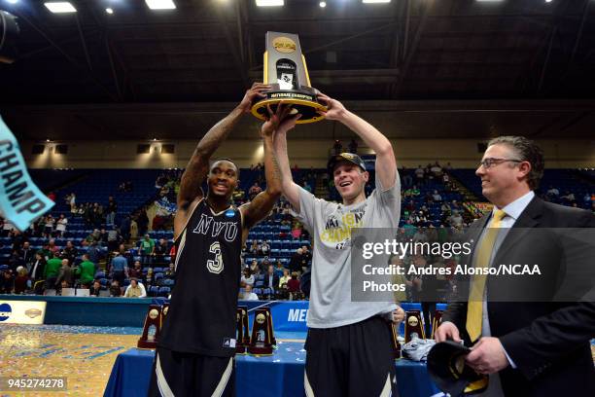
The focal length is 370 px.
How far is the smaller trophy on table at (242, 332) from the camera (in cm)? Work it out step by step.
Opposite edges: (243, 306), (243, 353)
True size: about 37.9 cm
Size in the image = 353 - 306 = 47 px
Distance = focal length * true size / size in the image = 370 * 37.9 / 47 = 298.4 cm
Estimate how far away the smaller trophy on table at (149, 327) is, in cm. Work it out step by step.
Opposite edges: (156, 305), (145, 349)
True size: about 36.6 cm
Size in the image = sqrt((156 - 145)^2 + (349 - 305)^2) = 45 px
Distance = focal length * true size / size in the image = 370 * 36.6 / 45 = 300.9 cm
